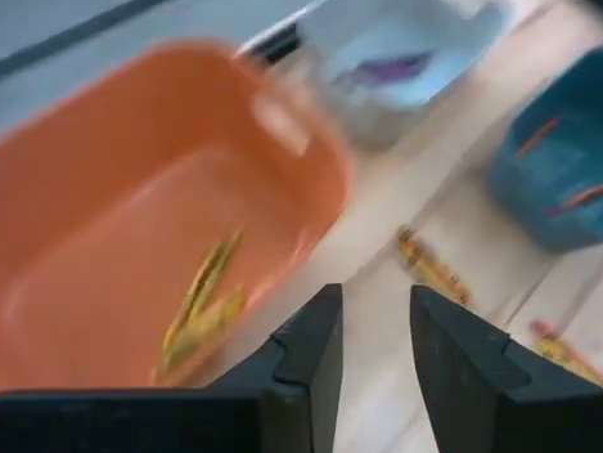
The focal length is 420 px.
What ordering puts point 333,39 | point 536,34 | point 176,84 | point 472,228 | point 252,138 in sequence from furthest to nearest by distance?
point 536,34, point 333,39, point 472,228, point 252,138, point 176,84

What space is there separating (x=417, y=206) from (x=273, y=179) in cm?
14.4

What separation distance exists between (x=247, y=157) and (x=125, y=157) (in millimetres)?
104

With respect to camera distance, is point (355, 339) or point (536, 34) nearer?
point (355, 339)

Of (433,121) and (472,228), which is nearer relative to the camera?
(472,228)

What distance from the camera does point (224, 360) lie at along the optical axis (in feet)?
1.136

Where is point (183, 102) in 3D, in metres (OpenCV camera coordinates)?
(-0.097, -0.102, 0.354)

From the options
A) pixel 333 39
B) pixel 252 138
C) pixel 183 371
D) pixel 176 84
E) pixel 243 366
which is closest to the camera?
pixel 243 366

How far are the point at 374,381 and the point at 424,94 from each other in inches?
12.17

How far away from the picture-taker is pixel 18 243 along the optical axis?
1.105 feet

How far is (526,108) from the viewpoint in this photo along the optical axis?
36.9 cm

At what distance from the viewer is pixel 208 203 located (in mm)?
393

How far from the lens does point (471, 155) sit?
436 millimetres

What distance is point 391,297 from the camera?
37.1 cm

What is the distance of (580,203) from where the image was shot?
1.358ft

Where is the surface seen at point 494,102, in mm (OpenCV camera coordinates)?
(224, -145, 465)

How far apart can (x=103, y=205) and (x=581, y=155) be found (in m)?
0.491

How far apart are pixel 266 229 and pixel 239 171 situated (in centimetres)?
6.5

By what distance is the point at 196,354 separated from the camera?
338 mm

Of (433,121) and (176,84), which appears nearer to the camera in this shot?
(176,84)

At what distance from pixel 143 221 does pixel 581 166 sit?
0.456 metres

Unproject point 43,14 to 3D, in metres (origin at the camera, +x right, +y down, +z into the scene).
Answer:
(-0.923, -0.759, 1.581)

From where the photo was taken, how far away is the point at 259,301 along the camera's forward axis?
29.4 centimetres
